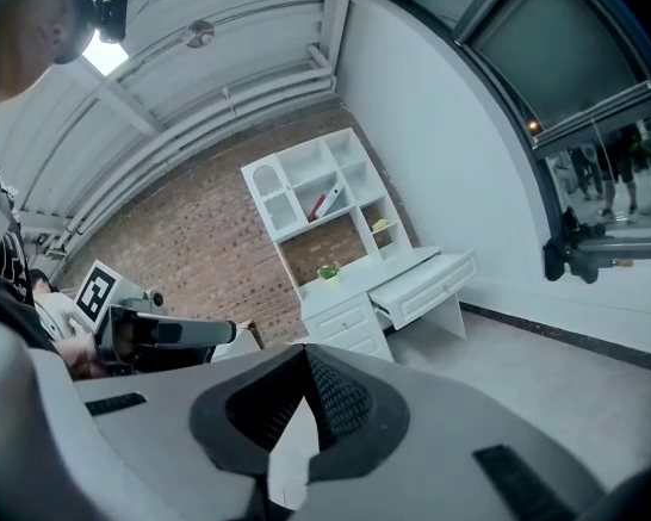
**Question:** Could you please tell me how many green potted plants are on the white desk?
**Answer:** One

**Question:** Would you say the spot at pixel column 346, row 301 is behind the drawer at pixel column 431, row 284, depth-wise, from the camera's view? Return a boolean.
**Answer:** true

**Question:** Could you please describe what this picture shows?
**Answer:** A tilted wide-angle view of a room with a white desk and shelving unit against a brick wall, with gripper parts in the foreground and a person partly visible at the left.

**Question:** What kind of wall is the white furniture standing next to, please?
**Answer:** A brick wall

